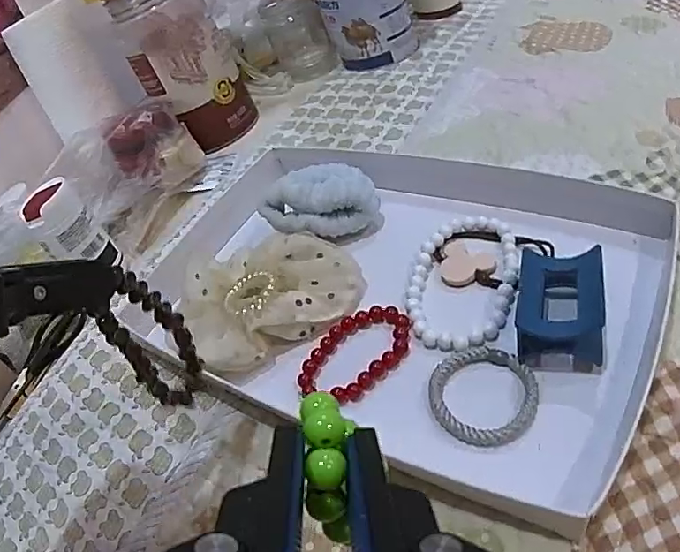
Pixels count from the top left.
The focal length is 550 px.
- pixel (668, 53) depth estimate (centimetres): 46
- pixel (128, 27) depth estimate (centimetres): 49
- pixel (485, 411) depth estimate (centimetres): 27
- pixel (649, 295) depth estimate (centimetres): 28
- pixel (234, 336) depth estimate (centimetres): 33
- pixel (18, 379) depth estimate (centimetres): 41
